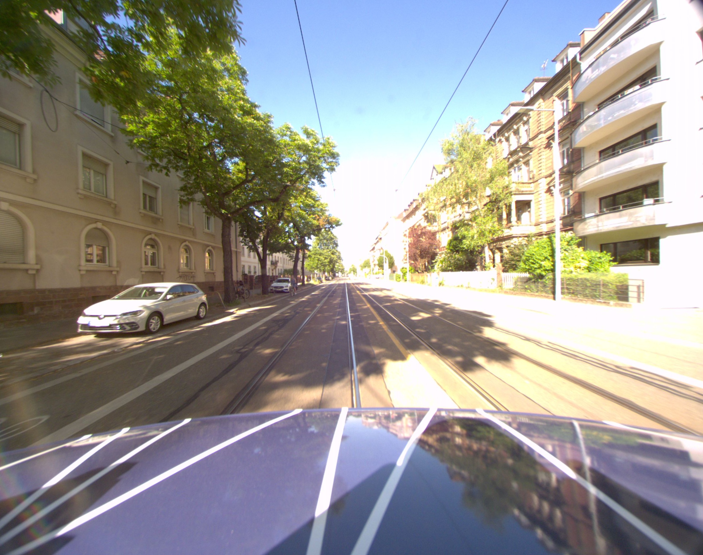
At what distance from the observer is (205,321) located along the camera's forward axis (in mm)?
10260

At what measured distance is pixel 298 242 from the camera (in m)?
32.2

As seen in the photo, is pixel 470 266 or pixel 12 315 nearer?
pixel 12 315

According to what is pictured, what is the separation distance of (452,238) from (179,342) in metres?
32.7

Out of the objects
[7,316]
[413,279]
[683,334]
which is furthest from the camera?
[413,279]

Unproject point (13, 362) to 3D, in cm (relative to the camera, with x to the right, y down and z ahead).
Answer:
(-719, 181, 539)

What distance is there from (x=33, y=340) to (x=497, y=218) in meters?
28.7

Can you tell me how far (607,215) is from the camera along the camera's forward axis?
14529 millimetres

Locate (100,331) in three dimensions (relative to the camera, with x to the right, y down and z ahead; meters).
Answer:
(-6.41, 1.37, 6.53)

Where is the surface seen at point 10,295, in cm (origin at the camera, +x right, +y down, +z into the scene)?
(-1054, 56, 782)

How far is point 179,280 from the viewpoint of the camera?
1619 centimetres

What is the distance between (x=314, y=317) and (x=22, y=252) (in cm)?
973

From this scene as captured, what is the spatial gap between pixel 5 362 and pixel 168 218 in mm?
11669

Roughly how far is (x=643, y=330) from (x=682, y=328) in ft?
2.90

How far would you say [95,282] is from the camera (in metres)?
10.6

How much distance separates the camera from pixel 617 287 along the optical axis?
10.3 m

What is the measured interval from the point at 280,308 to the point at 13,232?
9423 millimetres

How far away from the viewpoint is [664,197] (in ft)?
41.9

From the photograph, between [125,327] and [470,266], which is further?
[470,266]

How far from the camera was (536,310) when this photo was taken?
35.1 feet

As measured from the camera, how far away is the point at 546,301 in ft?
42.7

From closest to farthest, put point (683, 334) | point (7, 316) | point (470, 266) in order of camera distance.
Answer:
point (683, 334)
point (7, 316)
point (470, 266)

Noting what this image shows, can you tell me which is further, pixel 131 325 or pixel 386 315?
pixel 386 315
